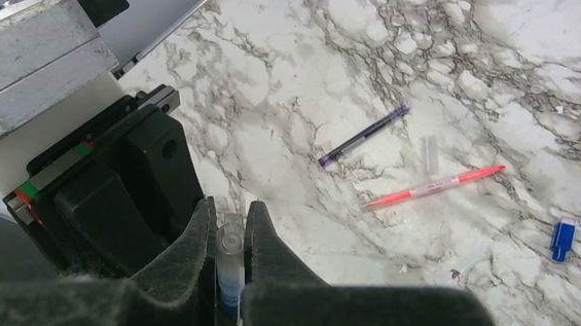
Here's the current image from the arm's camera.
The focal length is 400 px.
Q1. How far is the blue cap from where the fingertips are? I need it in meters. Roughly is fine. Just the number.
A1. 0.35

Q2. Give me the depth of the thin purple-blue pen seen at (403, 109). I need it in meters. Roughly is fine. Just the number.
A2. 0.46

Q3. how far from the pink-red pen seen at (451, 181) are the gripper tips right now
I need it in meters. Roughly is fine. Just the number.
A3. 0.33

Q4. Left or right of the claw is the thin purple-blue pen seen at (403, 109)?
A4. right

